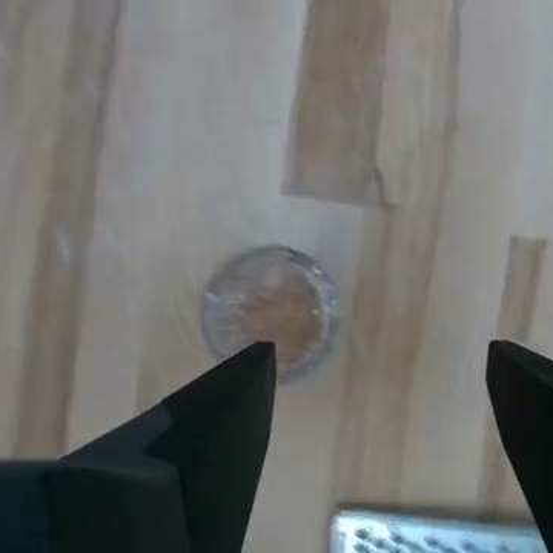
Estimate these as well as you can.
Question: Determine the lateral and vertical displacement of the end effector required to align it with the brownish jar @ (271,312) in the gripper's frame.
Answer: Left 3.7 cm, down 2.0 cm

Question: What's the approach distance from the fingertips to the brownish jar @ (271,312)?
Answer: 7.6 cm

